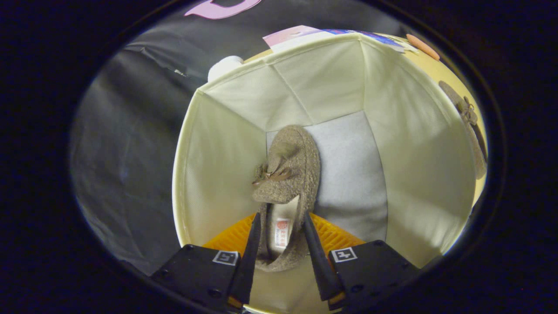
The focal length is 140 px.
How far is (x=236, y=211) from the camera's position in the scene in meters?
0.149

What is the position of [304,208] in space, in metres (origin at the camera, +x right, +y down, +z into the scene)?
(0.023, 0.054, 0.139)

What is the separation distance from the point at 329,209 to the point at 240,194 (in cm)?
12.7

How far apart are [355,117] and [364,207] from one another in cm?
15.1

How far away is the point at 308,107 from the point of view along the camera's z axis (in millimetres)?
174

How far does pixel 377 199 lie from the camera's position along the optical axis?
0.526ft

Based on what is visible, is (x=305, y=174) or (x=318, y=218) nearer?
(x=318, y=218)

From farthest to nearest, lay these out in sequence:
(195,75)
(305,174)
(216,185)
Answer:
(195,75) → (305,174) → (216,185)

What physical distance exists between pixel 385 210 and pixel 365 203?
34 millimetres

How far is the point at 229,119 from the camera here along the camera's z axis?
17.2cm

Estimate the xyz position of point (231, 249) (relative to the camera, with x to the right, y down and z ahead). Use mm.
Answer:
(-35, 68, 75)

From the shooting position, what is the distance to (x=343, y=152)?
19.2cm

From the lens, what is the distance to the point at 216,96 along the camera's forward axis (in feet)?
0.462

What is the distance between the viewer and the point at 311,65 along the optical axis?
105mm

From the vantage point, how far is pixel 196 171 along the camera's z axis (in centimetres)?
11.8

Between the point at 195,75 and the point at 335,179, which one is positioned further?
the point at 195,75

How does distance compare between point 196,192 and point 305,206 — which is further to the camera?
point 305,206

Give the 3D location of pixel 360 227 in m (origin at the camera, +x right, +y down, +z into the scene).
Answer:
(0.113, 0.109, 0.165)

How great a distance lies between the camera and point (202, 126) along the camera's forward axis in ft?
0.435

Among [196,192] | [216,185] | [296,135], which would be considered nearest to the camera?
[196,192]

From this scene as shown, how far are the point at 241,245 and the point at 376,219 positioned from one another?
18.0 cm

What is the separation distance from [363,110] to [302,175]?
0.496 feet

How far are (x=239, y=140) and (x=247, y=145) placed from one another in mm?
17
